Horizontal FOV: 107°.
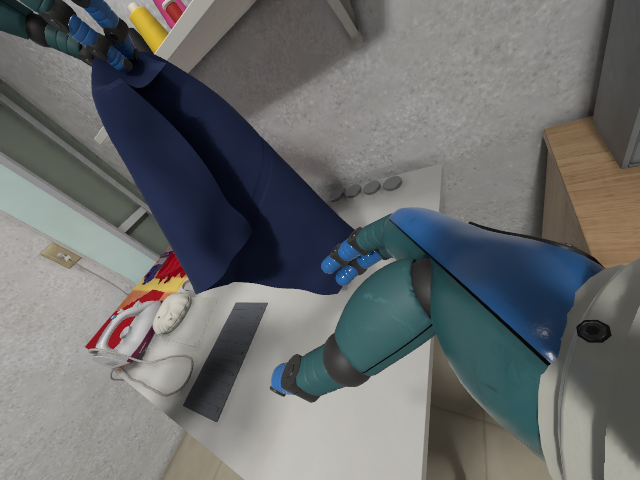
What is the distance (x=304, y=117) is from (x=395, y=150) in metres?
0.293

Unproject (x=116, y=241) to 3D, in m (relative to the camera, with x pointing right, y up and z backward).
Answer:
(-1.123, -0.008, -1.313)

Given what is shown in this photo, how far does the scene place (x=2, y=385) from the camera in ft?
3.222

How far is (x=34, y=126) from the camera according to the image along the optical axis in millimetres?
1166

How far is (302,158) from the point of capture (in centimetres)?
84.8

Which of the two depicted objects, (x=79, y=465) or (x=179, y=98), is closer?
(x=179, y=98)

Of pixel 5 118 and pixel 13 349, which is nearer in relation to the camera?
pixel 13 349

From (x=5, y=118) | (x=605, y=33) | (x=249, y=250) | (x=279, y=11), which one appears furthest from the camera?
(x=5, y=118)

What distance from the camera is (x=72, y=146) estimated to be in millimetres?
1255

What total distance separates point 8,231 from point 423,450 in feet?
5.494

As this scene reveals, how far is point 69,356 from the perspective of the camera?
1139mm

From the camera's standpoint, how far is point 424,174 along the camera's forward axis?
2.171 feet

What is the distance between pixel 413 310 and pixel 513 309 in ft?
0.096

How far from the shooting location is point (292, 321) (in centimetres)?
56.6

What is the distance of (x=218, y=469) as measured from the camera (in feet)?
4.085

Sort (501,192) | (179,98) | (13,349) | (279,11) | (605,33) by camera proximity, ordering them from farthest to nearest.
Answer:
(13,349) → (501,192) → (279,11) → (605,33) → (179,98)

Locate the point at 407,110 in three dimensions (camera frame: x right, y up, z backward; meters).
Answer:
(0.227, 0.335, -0.616)

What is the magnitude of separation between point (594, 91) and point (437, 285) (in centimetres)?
72.8

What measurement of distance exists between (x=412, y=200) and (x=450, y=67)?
29.6 cm

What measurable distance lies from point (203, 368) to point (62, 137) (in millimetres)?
1460

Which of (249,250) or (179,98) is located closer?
(179,98)

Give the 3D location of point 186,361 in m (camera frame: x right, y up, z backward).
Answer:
(-0.377, -0.343, -0.673)

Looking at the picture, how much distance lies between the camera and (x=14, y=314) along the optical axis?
3.352 ft
